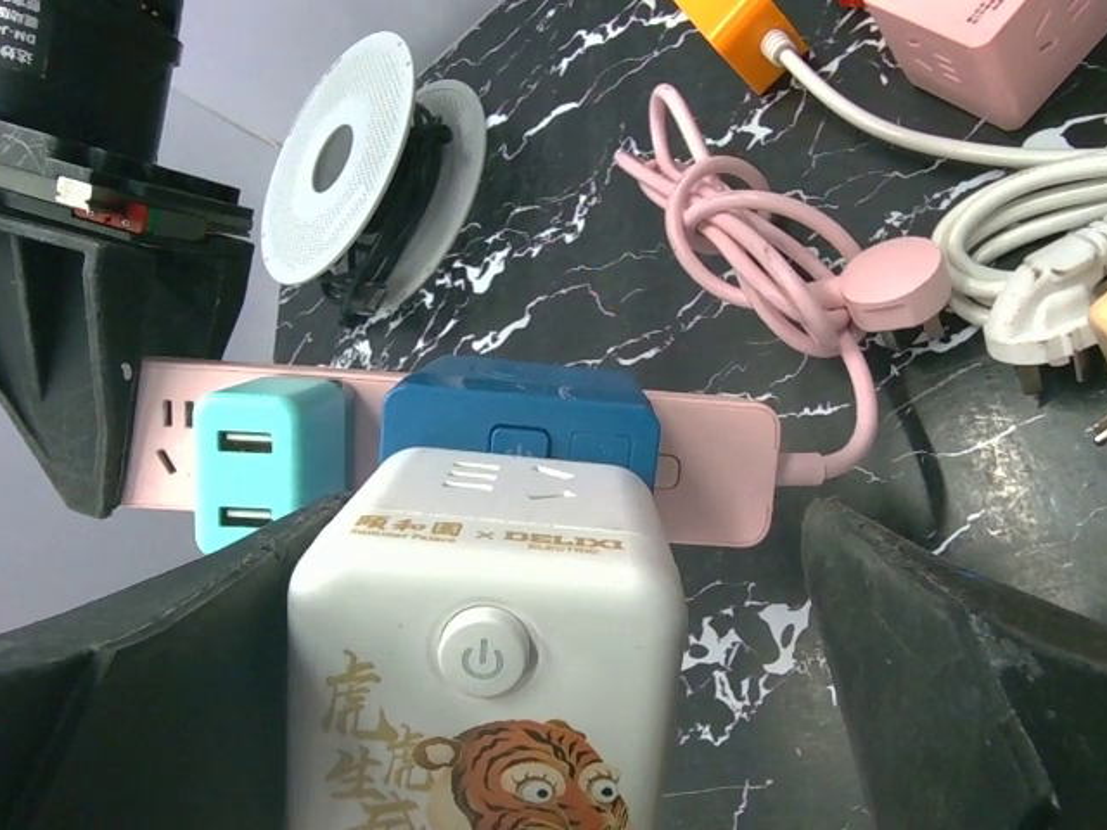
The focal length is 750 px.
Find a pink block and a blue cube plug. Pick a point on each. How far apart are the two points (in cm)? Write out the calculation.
Pink block: at (990, 52), depth: about 25.2 cm
Blue cube plug: at (272, 424), depth: about 17.1 cm
Gap across the image: about 24.5 cm
Depth gap = 25.2 - 17.1 = 8.1 cm
Total distance = sqrt(gap across the image^2 + depth gap^2) = sqrt(24.5^2 + 8.1^2) = 25.8 cm
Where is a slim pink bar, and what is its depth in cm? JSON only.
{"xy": [720, 431], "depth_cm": 21.5}
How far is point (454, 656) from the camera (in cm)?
9.8
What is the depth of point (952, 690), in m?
0.087
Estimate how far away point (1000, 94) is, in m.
0.272
